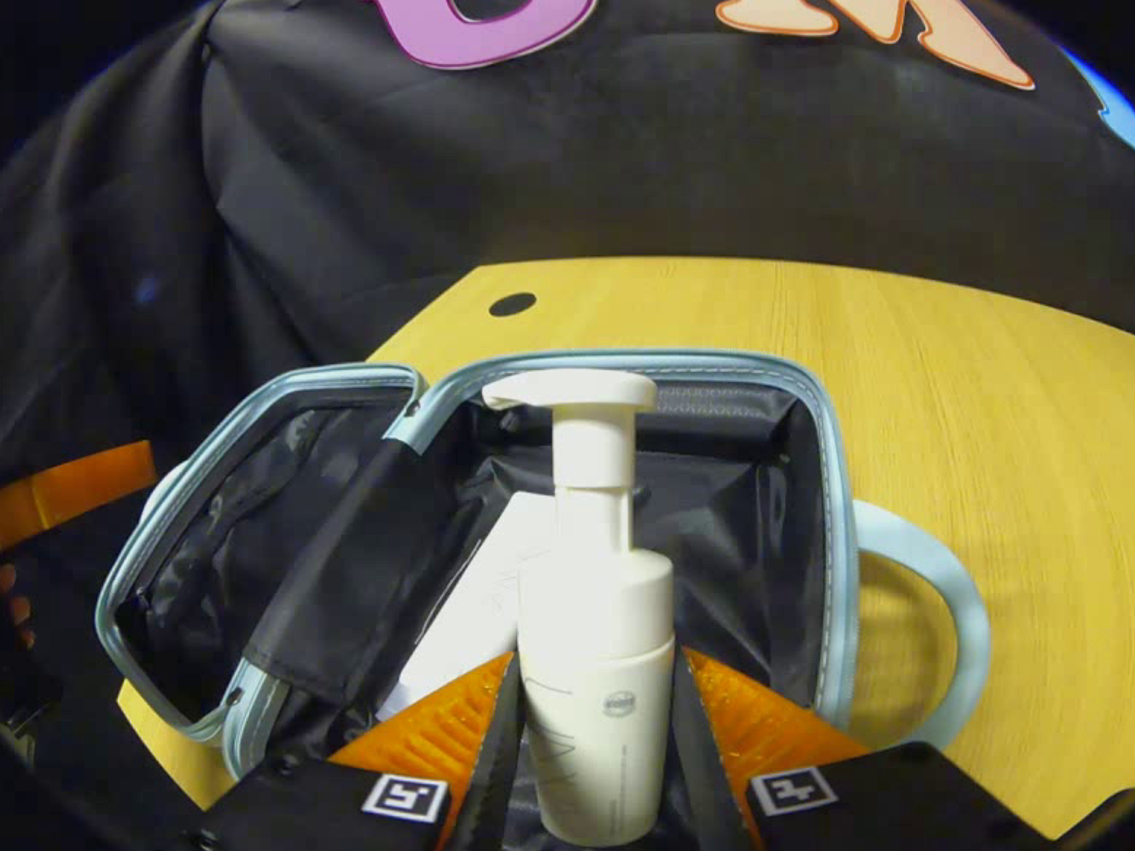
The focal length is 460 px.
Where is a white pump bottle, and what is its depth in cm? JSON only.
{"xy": [601, 582], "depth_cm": 10.3}
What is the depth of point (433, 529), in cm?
26.1
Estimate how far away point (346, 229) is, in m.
0.53
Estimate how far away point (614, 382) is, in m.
0.10
